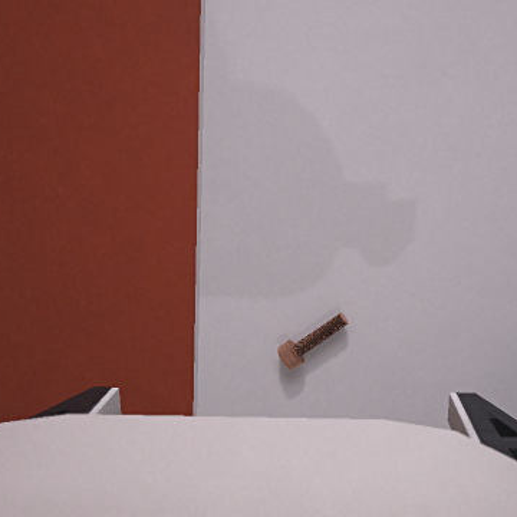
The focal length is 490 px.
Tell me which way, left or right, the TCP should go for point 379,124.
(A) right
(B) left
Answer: (A) right
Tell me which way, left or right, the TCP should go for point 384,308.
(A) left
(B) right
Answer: (B) right
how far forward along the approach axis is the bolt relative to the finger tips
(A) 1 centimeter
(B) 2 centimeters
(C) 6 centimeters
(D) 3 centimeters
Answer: (C) 6 centimeters
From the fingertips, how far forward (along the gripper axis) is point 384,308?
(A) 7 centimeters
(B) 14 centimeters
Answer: (A) 7 centimeters
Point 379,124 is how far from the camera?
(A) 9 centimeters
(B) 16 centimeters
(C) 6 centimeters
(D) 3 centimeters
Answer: (B) 16 centimeters
